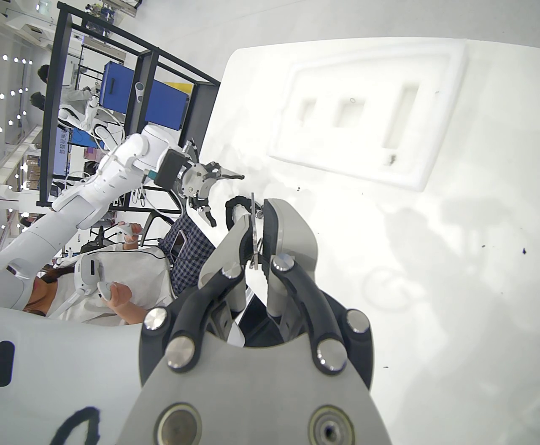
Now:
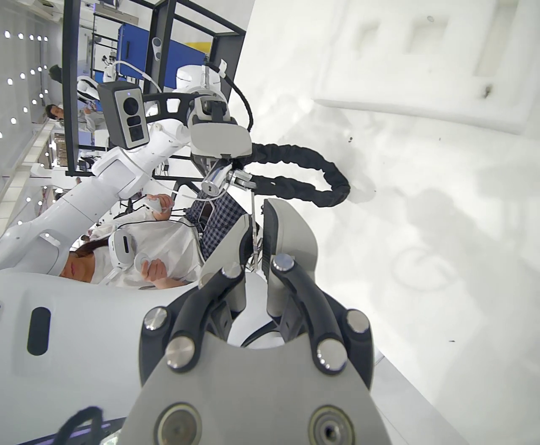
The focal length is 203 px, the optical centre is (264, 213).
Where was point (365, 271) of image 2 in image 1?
hidden
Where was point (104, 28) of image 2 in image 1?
[91, 60]
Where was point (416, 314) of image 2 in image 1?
hidden
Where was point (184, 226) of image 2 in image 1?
[155, 257]
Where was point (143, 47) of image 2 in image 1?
[127, 86]
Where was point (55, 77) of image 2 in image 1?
[36, 103]
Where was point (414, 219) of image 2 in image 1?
[348, 258]
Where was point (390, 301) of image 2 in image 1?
hidden
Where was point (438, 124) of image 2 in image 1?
[361, 181]
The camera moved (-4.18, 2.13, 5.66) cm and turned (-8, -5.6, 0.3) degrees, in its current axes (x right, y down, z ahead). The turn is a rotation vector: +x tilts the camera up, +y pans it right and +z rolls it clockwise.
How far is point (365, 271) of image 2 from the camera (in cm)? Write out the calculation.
Same point in image 1: hidden, so can't triangulate
Depth ≈ 36.2 cm
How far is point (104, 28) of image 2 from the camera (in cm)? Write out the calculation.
Same point in image 1: (91, 60)
Lens distortion: too large to triangulate
Depth ≈ 369.6 cm
